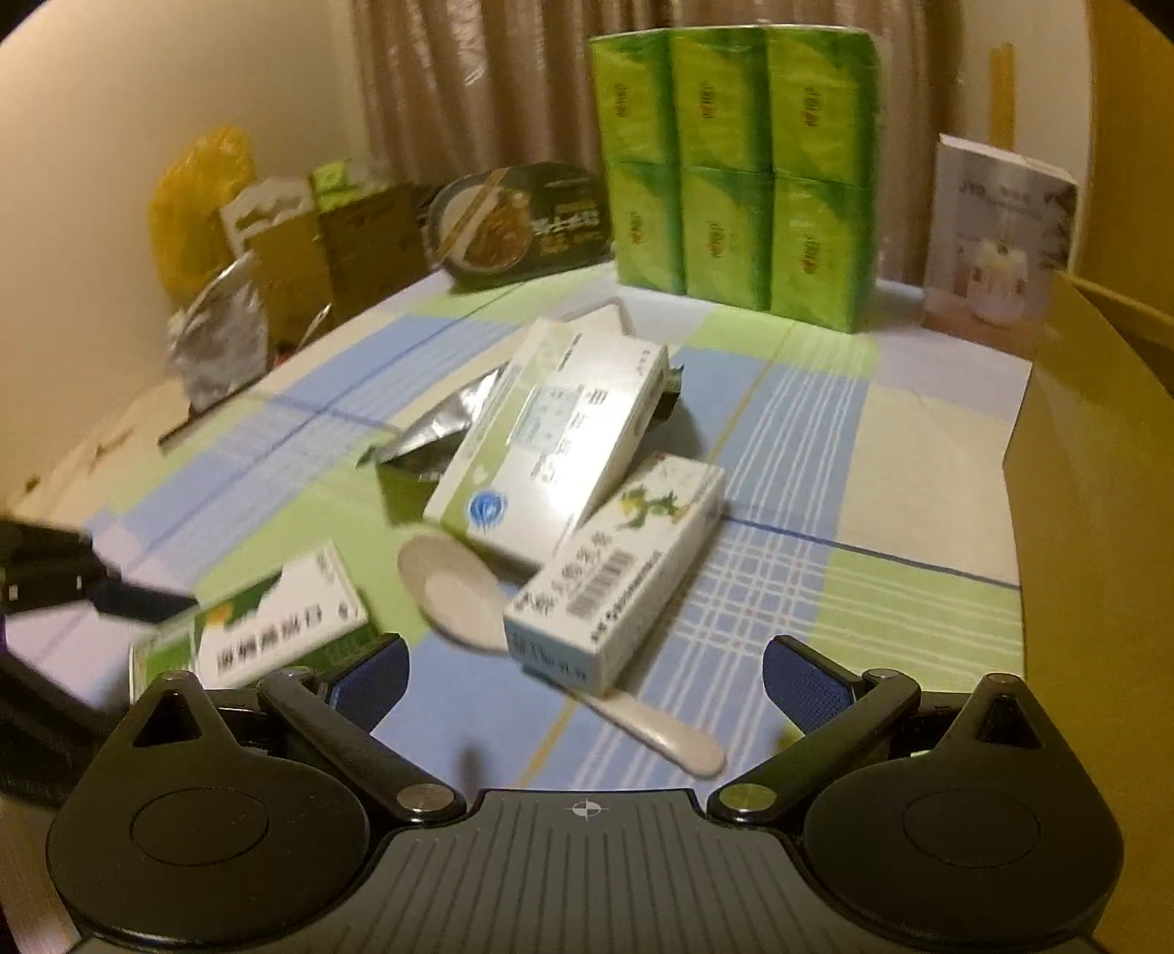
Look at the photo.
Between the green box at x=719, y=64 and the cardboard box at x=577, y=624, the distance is 43 centimeters.
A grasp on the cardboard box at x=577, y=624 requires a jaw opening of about 5 centimeters.
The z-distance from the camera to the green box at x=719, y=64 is 32 centimeters.
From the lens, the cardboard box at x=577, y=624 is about 18 centimeters away.
